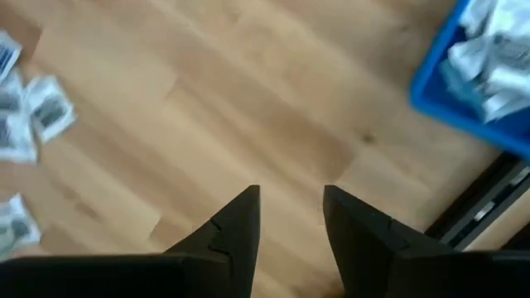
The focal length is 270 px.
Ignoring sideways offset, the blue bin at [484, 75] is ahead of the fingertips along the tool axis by 74mm.
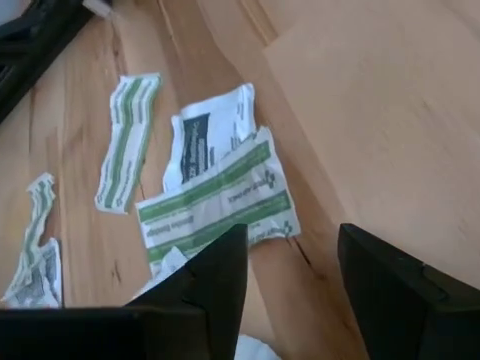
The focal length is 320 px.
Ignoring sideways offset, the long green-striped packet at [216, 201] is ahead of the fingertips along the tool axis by 35mm.
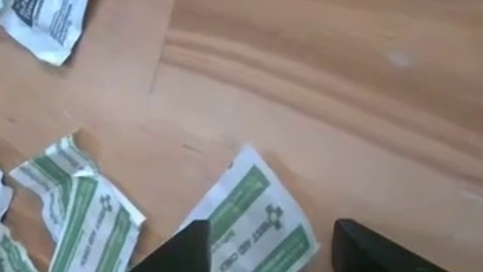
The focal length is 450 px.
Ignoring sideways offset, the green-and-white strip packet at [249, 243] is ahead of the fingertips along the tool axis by 8mm.
